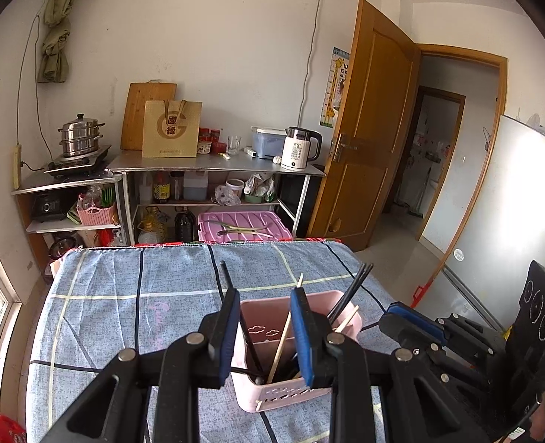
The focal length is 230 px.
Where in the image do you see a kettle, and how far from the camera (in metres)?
[299, 147], 1.188 metres

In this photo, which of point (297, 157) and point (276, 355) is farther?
point (297, 157)

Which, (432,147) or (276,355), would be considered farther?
(432,147)

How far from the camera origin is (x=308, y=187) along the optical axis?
138.4 cm

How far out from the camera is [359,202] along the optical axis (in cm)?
164.9

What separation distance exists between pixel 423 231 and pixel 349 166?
1.913 m

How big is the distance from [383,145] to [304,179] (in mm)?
715

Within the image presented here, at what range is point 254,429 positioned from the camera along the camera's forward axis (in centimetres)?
20.6

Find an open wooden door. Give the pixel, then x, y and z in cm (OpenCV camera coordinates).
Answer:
(371,128), at (66.1, -62.5, 133.7)

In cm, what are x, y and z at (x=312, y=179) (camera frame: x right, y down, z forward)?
(24.2, -25.8, 137.3)

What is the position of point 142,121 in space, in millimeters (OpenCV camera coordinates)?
(-773, -621, 1131)

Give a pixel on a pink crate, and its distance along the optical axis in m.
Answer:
[242, 225], 1.394 m

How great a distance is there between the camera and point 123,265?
410 mm

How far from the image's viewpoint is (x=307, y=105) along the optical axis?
1.536 meters

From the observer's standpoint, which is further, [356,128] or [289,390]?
[356,128]

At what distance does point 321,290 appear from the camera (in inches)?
18.96

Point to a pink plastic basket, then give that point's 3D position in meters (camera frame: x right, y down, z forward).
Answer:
[286,393], at (0.019, 0.209, 0.222)

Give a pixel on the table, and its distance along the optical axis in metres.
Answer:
(117,277), 0.379 metres

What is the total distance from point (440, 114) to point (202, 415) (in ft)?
12.267

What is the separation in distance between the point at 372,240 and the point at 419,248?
30.34 inches

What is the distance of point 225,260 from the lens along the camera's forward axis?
0.495 meters

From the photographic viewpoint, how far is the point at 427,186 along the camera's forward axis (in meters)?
3.309
